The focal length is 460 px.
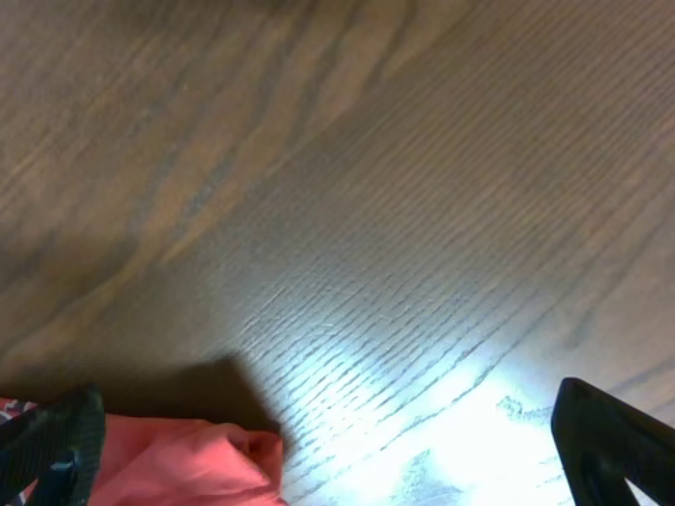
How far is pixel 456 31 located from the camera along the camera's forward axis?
0.224 m

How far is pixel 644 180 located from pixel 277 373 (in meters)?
0.223

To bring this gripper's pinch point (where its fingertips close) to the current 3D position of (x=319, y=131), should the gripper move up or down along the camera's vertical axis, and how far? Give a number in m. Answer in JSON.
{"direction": "up", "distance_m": 0.097}

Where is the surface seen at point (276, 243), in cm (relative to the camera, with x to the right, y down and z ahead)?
(-3.3, -0.5, 24.7)

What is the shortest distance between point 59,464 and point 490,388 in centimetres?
23.3

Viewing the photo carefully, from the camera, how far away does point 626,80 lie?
229mm

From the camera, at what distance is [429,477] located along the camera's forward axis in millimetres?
277

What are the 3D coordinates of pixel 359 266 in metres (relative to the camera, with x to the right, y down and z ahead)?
(0.012, 0.007, 0.249)

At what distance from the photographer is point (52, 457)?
0.077 metres

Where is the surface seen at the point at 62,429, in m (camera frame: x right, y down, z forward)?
(-0.049, 0.031, 0.079)

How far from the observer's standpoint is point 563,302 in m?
0.253

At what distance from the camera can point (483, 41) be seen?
0.739 feet

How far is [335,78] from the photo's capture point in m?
0.229

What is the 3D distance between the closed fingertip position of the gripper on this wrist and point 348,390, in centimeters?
17.6

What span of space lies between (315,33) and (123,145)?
0.115 metres

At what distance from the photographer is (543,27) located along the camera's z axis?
0.735 feet

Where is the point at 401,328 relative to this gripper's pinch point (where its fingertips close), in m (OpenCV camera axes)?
(0.038, 0.008, 0.162)

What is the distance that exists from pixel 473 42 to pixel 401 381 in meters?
0.184

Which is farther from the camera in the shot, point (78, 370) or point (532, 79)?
point (78, 370)

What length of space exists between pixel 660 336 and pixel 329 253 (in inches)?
7.49

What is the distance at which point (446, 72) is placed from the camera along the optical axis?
228 mm

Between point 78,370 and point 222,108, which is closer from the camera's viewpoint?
point 222,108

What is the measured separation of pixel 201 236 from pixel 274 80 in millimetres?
91

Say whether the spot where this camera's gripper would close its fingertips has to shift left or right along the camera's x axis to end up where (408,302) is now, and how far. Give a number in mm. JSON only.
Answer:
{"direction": "right", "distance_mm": 42}

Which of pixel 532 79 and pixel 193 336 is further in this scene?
pixel 193 336
